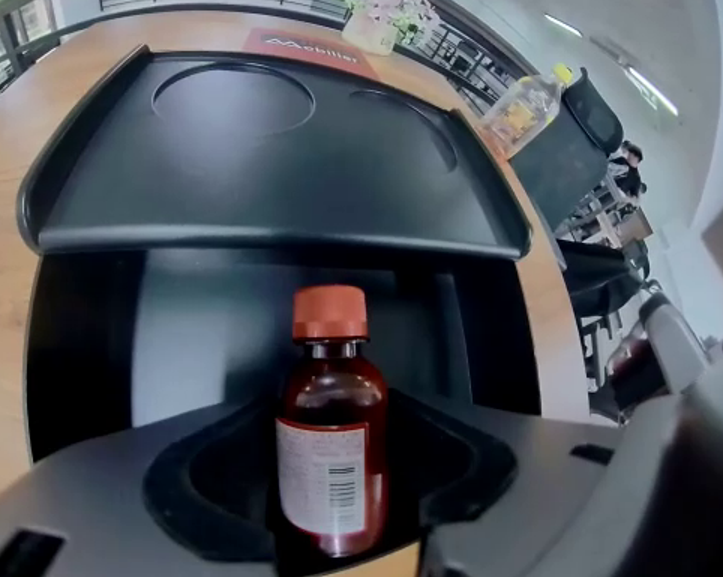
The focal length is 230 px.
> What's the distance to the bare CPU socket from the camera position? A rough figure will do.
I don't see the bare CPU socket anywhere in the frame.
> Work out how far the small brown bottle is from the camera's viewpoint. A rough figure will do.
7 centimetres
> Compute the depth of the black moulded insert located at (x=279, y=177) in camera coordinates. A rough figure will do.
8 centimetres
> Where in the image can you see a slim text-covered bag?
I don't see a slim text-covered bag.
